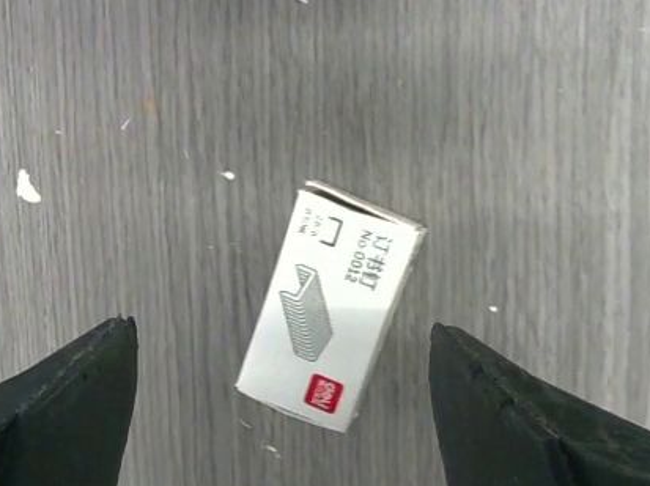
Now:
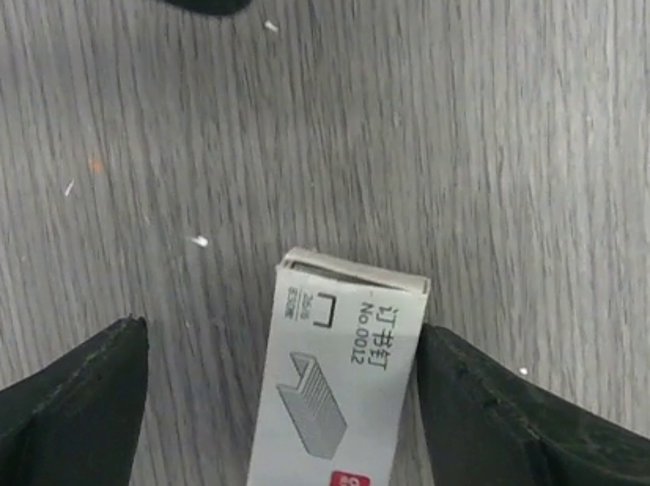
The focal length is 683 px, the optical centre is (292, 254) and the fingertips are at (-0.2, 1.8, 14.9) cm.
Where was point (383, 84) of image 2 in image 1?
[390, 52]
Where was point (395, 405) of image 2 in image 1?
[377, 322]
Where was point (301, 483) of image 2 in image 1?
[284, 382]
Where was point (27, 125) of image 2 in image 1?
[98, 69]
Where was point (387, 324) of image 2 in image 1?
[381, 252]
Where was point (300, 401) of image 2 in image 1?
[296, 307]
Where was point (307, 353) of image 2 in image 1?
[310, 266]
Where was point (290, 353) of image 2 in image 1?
[296, 264]
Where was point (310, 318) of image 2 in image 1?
[318, 236]
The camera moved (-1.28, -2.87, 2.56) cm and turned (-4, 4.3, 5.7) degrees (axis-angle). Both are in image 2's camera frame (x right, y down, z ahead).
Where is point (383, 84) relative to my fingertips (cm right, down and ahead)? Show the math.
Match in image 1: (390, 52)
Lens distortion: small
Corrected for the turn = (390, 52) rotated by (4, -4.3, -5.7) degrees = (317, -6)
Disparity in y = -6 - 84 = -90 px
Pixels from centre = -6 - 254 = -260 px
Depth = (focal length * move down - pixels from centre * move ahead) / disparity = (683 * (-2.87) - (-260) * 2.56) / (-90) = (-1960.21 - (-665.6)) / (-90) = -1294.61 / (-90) = 14.4 cm
Right of the camera = (x - centre x) * depth / focal length = (383 - 292) * 14.4 / 683 = 1.9 cm
Down from the camera = (y - centre y) * depth / focal length = (84 - 254) * 14.4 / 683 = -3.6 cm
From the fingertips = (right, down, depth) - fingertips = (1.9, -3.6, 14.4) - (-0.2, 1.8, 14.9) = (2.1, -5.4, -0.5) cm
Would the fingertips close on that exact spot? no
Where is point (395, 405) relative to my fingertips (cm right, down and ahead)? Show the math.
Match in image 1: (377, 322)
Lens distortion: small
Corrected for the turn = (377, 322) rotated by (4, -4.3, -5.7) degrees = (329, 268)
Disparity in y = 268 - 405 = -137 px
Pixels from centre = 268 - 254 = 14 px
Depth = (focal length * move down - pixels from centre * move ahead) / disparity = (683 * (-2.87) - 14 * 2.56) / (-137) = (-1960.21 - 35.84) / (-137) = -1996.05 / (-137) = 14.6 cm
Right of the camera = (x - centre x) * depth / focal length = (395 - 292) * 14.6 / 683 = 2.2 cm
Down from the camera = (y - centre y) * depth / focal length = (405 - 254) * 14.6 / 683 = 3.2 cm
From the fingertips = (right, down, depth) - fingertips = (2.2, 3.2, 14.6) - (-0.2, 1.8, 14.9) = (2.4, 1.4, -0.3) cm
Would the fingertips close on that exact spot? maybe
